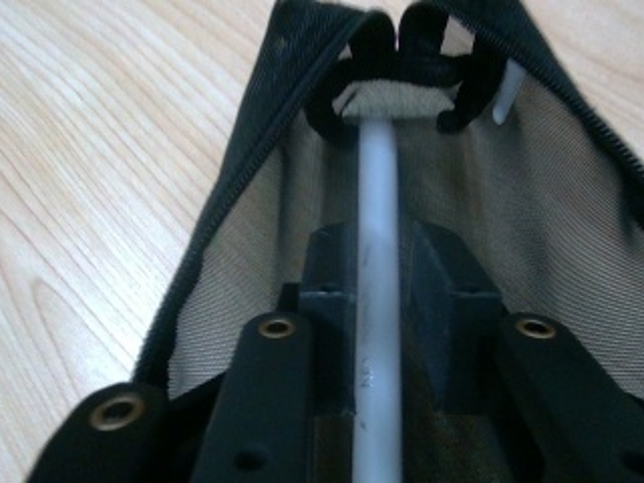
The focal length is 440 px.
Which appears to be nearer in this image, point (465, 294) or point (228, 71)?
point (465, 294)

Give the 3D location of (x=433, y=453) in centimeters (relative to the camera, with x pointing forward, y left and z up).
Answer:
(12.9, -3.3, -6.3)

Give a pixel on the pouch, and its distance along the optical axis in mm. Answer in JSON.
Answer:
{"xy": [536, 232], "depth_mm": 146}

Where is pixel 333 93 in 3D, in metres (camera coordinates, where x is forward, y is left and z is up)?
(0.140, -0.004, 0.047)

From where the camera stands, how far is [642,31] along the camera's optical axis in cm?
16.5

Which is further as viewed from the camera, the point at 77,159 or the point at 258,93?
the point at 77,159

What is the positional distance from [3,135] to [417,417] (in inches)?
7.89

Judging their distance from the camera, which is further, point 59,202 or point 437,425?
point 59,202

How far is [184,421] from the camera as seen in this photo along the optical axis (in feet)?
0.212

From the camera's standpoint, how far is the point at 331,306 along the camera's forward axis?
2.95 inches

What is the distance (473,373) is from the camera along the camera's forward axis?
0.252ft

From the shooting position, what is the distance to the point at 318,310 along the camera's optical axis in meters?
0.075

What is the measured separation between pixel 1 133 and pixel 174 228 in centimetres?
9.5

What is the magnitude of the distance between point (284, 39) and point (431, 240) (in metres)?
0.052

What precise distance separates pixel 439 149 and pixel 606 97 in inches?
2.60

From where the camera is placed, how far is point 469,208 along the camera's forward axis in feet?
0.498

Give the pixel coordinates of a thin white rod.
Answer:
(375,302)

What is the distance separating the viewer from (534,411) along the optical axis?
0.184 feet

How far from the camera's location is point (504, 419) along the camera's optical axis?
66 millimetres
